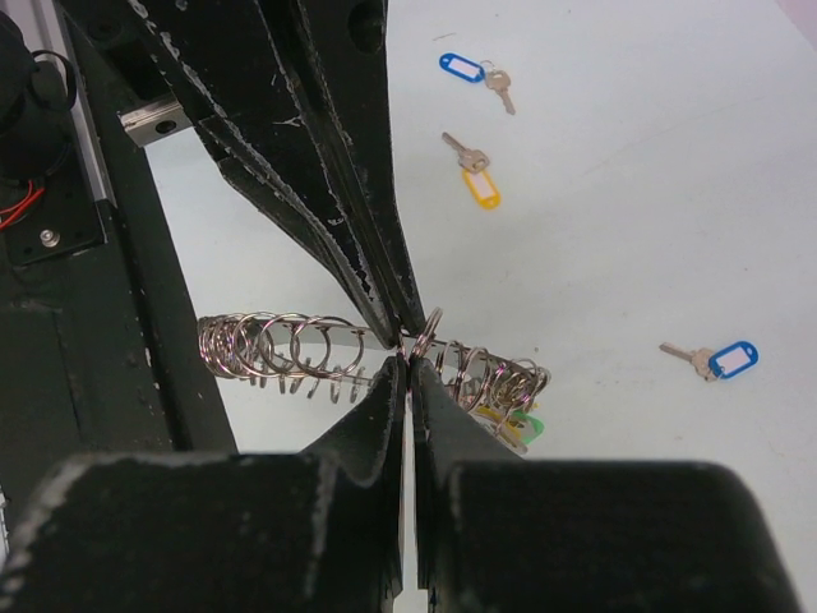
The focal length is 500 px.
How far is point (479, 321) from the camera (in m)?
0.42
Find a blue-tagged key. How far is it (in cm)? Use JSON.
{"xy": [738, 356], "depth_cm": 42.2}
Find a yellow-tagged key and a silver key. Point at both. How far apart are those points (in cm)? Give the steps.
Yellow-tagged key: at (483, 190), depth ≈ 45.7 cm
Silver key: at (475, 160), depth ≈ 46.6 cm
Difference across the image ≈ 3.1 cm
Depth difference = 46.6 - 45.7 = 0.9 cm
Distance = √(difference across the image² + depth difference²) = √(3.1² + 0.9²) = 3.2 cm
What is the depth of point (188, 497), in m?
0.03
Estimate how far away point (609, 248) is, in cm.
44.8
